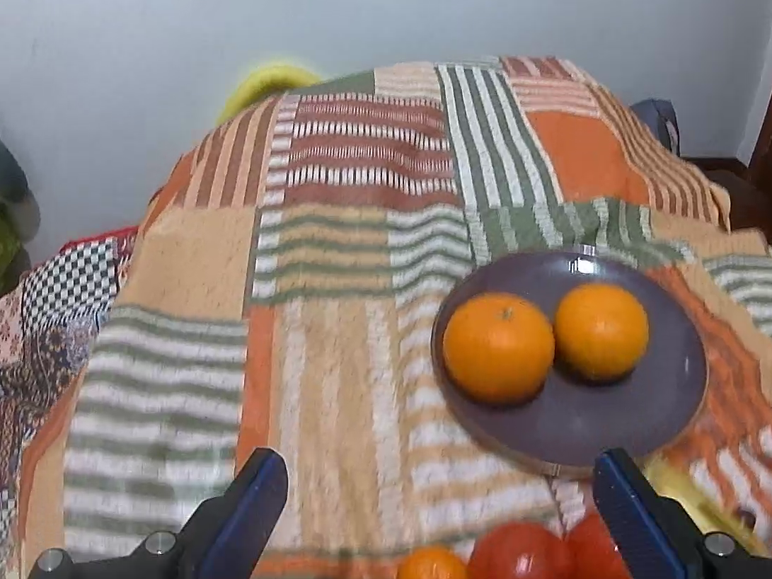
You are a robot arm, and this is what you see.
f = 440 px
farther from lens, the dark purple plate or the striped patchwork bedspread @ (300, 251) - The striped patchwork bedspread.
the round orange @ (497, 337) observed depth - 24.7 cm.
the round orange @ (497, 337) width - 6.6 cm.
